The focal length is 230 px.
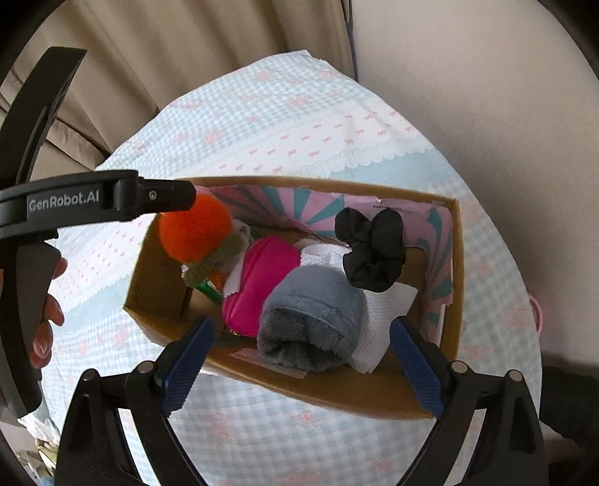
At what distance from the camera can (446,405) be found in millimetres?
52

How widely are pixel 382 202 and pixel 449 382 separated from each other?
0.495 feet

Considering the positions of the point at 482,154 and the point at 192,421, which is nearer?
the point at 192,421

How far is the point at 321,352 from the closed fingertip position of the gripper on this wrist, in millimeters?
54

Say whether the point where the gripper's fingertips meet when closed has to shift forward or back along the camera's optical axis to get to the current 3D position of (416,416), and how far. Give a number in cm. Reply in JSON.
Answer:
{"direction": "back", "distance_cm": 2.5}

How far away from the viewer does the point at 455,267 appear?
138 millimetres

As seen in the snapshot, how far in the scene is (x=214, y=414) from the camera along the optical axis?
224 millimetres

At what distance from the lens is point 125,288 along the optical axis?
34.2cm

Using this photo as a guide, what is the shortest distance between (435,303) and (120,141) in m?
1.00

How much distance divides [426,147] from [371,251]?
0.26 meters

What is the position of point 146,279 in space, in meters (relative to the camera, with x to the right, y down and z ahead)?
(-0.177, 0.031, 0.222)

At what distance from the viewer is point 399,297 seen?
0.602ft

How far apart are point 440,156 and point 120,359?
0.66 metres

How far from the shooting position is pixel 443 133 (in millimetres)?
407

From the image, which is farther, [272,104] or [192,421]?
[272,104]

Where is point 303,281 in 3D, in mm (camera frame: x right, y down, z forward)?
(3, 22, 172)

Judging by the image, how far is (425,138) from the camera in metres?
0.31

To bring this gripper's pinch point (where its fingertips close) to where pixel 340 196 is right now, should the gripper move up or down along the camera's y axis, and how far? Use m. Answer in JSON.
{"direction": "up", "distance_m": 0.085}

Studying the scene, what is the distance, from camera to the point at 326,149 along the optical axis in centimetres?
33.5

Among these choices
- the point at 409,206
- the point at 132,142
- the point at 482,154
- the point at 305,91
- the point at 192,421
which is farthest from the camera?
the point at 132,142

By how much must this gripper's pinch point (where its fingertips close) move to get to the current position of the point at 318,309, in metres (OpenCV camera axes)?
(0.012, 0.003, 0.028)

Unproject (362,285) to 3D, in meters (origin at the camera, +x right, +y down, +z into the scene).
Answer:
(0.047, 0.025, 0.167)

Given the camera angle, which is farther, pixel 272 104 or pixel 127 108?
pixel 127 108

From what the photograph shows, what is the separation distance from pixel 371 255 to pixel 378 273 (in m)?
0.01

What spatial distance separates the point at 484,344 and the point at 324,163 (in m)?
0.33

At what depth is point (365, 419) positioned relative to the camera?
0.617ft

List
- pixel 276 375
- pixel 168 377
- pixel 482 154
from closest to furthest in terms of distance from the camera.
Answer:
pixel 168 377 < pixel 276 375 < pixel 482 154
